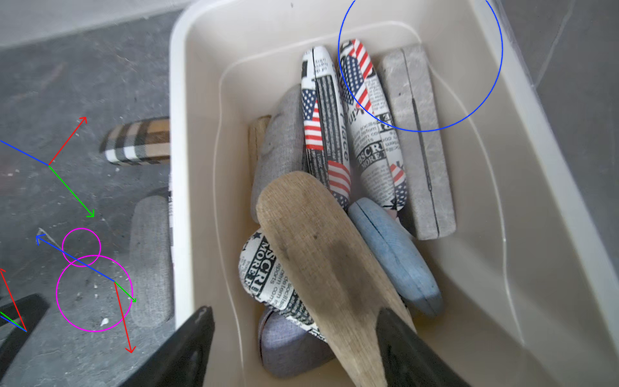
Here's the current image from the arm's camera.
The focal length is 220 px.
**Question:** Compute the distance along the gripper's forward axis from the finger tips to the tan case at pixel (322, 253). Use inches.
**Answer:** 2

